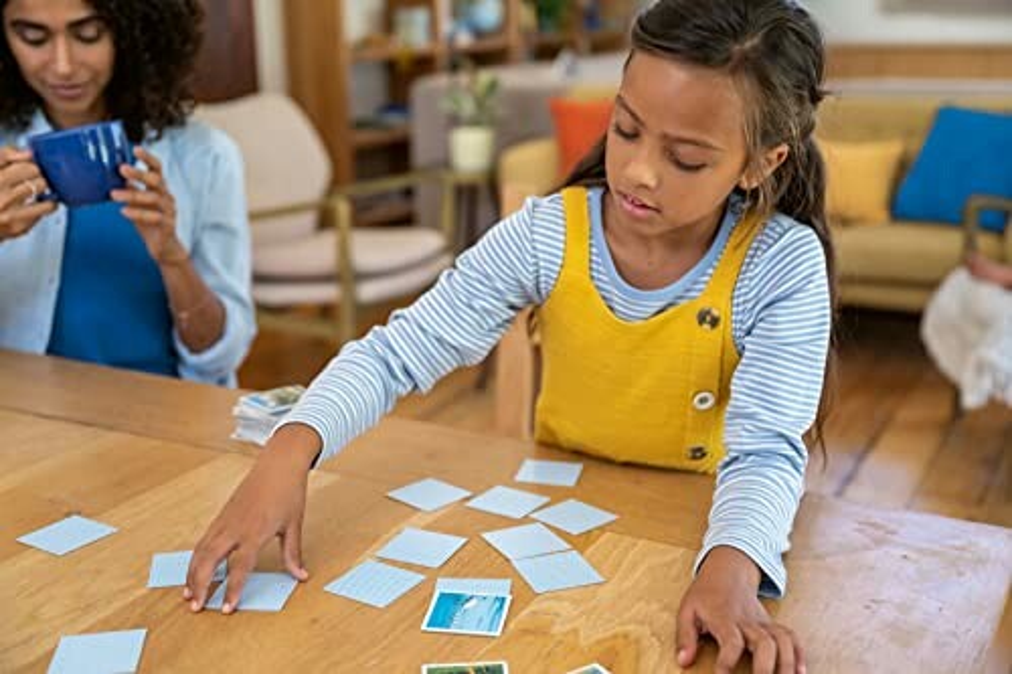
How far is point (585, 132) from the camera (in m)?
4.250
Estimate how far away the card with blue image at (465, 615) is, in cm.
98.5
